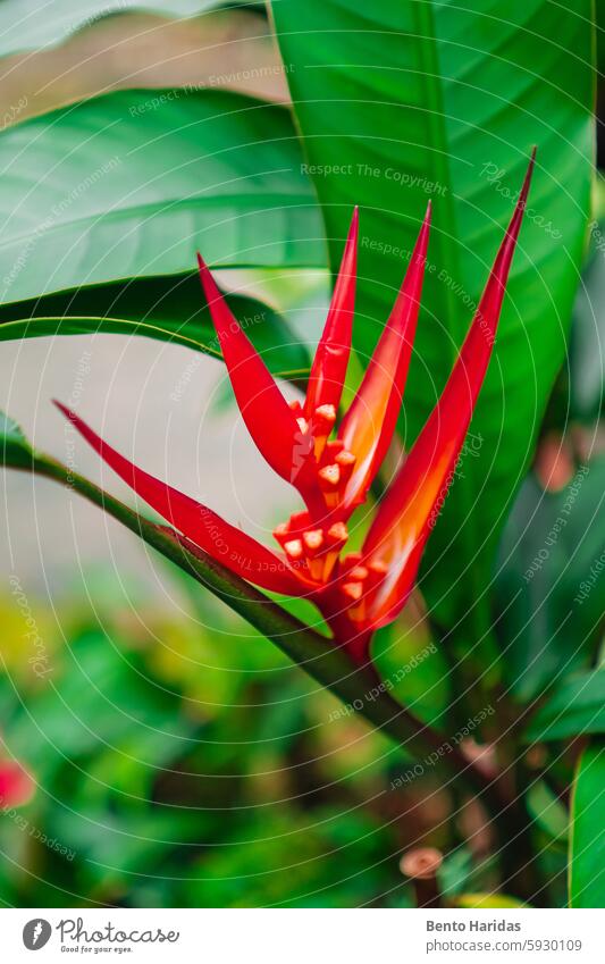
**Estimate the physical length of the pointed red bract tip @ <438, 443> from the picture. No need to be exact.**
Approx. 11 cm.

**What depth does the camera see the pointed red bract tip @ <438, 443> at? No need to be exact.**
Approx. 29 cm.

